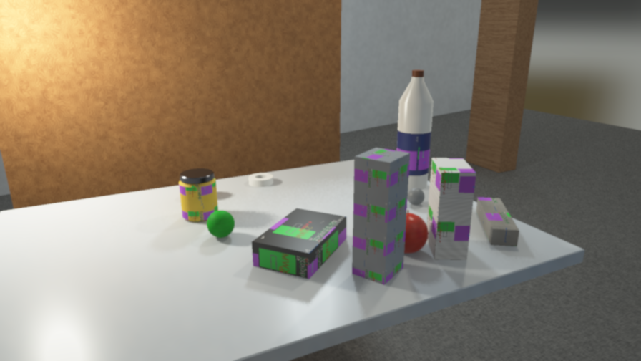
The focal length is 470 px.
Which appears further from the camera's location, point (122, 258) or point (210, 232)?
point (210, 232)

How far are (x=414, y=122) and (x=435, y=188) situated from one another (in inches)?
14.09

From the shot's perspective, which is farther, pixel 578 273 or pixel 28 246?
pixel 578 273

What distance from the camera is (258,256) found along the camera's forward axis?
0.852 meters

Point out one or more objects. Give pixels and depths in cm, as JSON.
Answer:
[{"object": "box", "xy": [497, 222], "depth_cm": 96.4}]

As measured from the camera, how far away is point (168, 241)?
0.964 meters

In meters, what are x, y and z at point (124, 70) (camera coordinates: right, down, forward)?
(-0.583, -0.326, 1.387)

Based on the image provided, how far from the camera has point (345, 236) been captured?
970 millimetres

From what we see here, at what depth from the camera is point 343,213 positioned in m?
1.108

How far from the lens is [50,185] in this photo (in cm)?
138.5

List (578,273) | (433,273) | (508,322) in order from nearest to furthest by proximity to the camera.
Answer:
(433,273)
(508,322)
(578,273)

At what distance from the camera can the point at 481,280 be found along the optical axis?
815mm

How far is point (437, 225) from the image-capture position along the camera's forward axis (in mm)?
865

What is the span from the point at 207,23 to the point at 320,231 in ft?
2.911

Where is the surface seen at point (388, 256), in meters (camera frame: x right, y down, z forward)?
(0.115, 0.129, 0.791)

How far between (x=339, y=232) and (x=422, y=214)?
0.263m

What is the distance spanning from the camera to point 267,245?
0.836 metres

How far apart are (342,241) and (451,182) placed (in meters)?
0.252
